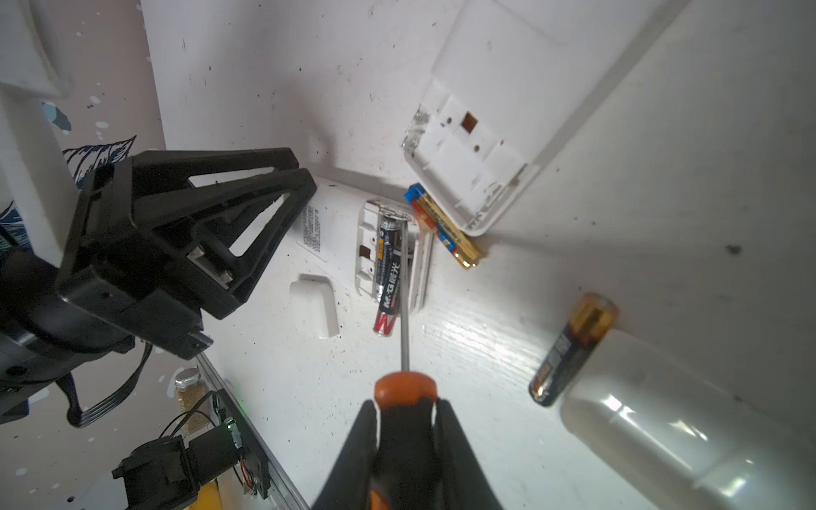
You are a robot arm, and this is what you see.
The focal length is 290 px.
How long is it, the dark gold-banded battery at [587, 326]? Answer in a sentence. Measured along its longest side, the dark gold-banded battery at [587, 326] is about 4.3 cm.
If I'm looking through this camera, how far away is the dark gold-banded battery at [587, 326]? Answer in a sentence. The range from the camera to the dark gold-banded battery at [587, 326] is 9.0 cm.
